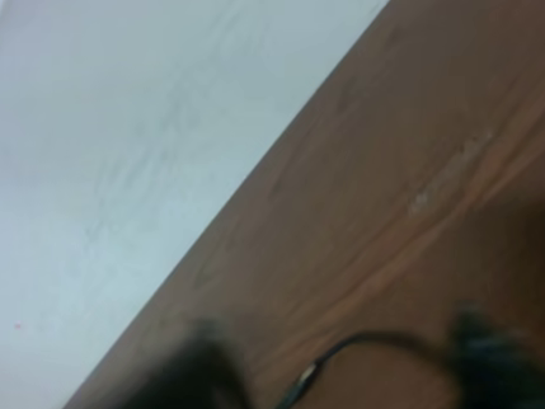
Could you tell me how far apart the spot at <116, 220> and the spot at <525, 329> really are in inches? 23.6
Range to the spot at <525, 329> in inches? 7.6
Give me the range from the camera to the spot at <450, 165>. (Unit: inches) 11.3
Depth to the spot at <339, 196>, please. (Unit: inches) 15.4
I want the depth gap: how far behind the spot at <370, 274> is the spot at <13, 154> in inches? 11.3
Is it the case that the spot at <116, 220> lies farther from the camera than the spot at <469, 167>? yep
